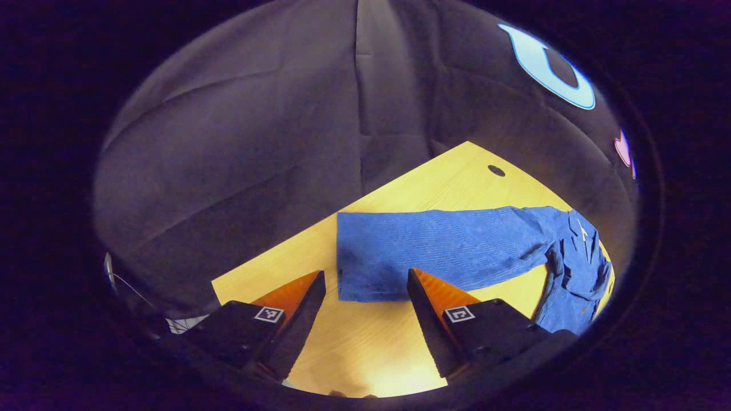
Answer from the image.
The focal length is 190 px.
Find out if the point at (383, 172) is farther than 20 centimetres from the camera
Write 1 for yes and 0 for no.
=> 1
